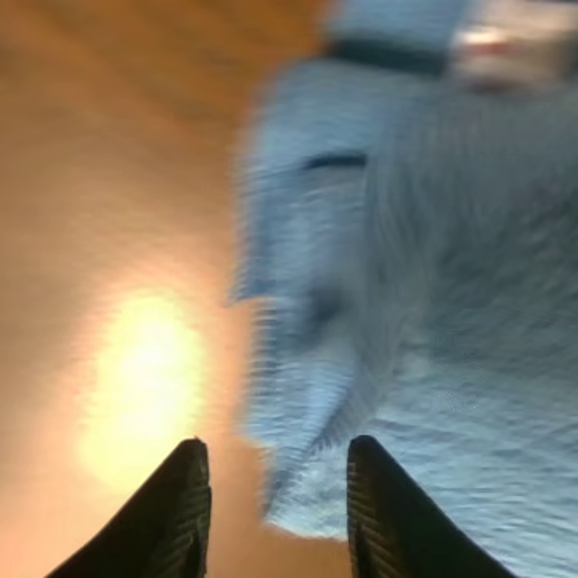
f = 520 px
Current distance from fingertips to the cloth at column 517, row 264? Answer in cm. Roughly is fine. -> 8 cm
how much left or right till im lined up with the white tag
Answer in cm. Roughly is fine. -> Right by 6 cm
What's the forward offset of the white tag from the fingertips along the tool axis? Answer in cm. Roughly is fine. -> 6 cm
